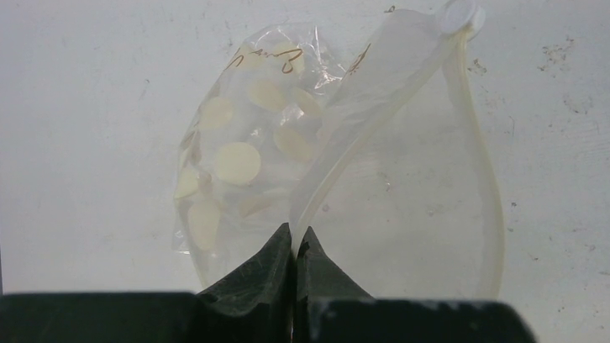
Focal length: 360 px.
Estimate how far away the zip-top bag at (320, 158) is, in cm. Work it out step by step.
True span ≈ 28.9 cm
Edges: (179, 172), (482, 143)
Span in the image = sqrt((482 - 179)^2 + (172 - 143)^2) = 304 px
Distance from the camera = focal length * true span / span in the image = 360 * 28.9 / 304 = 34.2 cm
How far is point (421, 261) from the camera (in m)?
0.328
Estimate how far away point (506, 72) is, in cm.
32.5
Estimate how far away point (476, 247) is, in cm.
32.1
